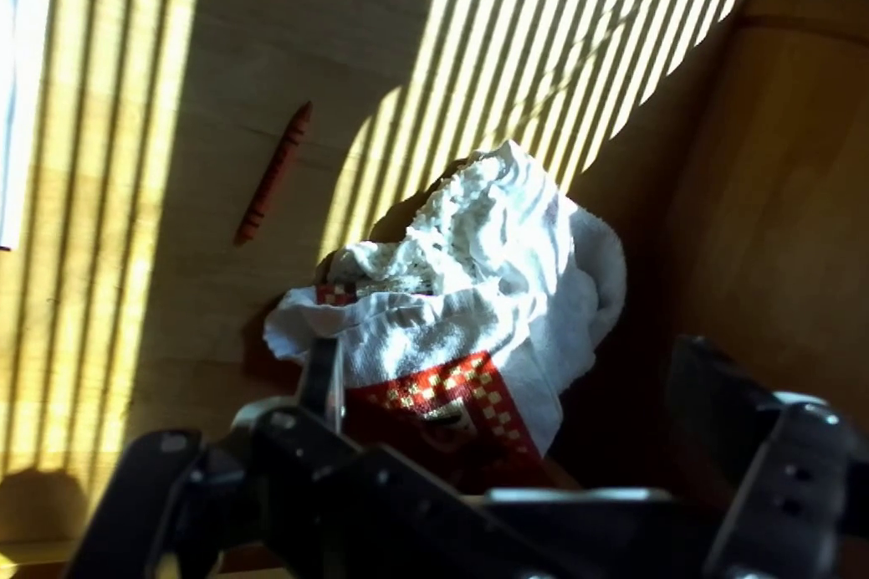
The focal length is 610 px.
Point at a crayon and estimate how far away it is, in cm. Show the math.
Pixel: (273, 175)
Opposite edges: (239, 245), (309, 101)
Apparent size = sqrt((309 - 239)^2 + (245 - 101)^2) = 160 px
True size ≈ 9.2 cm
Depth = focal length * true size / apparent size = 610 * 9.2 / 160 = 35.1 cm
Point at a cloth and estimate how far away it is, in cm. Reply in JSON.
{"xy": [457, 311], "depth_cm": 36.2}
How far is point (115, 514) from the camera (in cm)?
9.0
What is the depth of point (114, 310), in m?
0.34
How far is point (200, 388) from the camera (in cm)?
37.9
